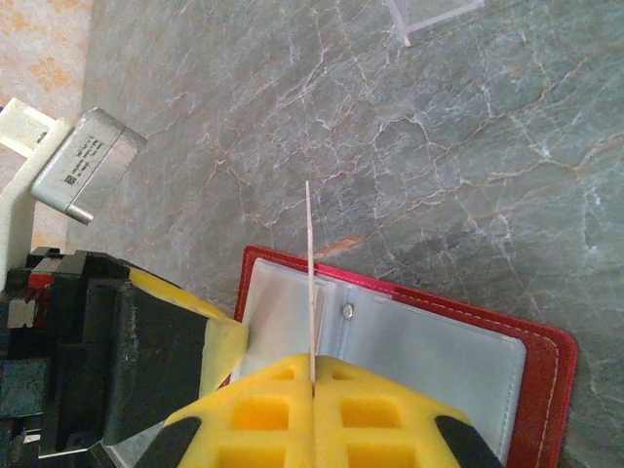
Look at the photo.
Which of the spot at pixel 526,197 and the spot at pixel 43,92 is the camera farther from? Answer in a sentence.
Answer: My answer is the spot at pixel 43,92.
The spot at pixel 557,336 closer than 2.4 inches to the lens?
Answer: No
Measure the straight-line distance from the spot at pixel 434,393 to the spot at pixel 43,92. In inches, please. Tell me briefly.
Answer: Estimated: 30.2 inches.
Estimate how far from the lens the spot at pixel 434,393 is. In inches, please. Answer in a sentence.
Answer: It's 5.1 inches away.
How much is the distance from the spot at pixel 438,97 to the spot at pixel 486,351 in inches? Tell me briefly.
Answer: roughly 3.6 inches
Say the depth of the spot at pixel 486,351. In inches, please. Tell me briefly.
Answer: Estimated at 4.7 inches.
